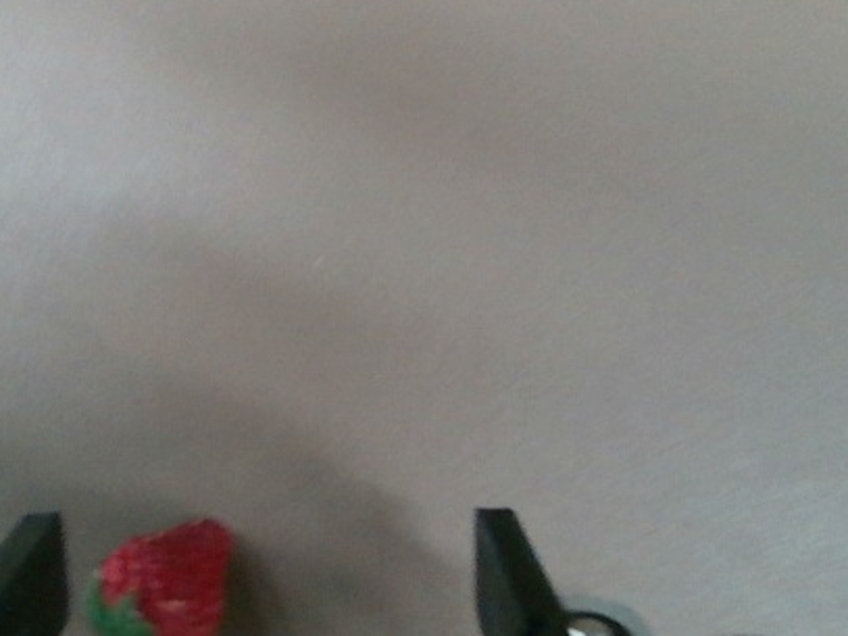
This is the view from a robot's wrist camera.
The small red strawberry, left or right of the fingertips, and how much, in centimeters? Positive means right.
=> -2.6
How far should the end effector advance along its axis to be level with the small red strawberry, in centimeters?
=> 1.4
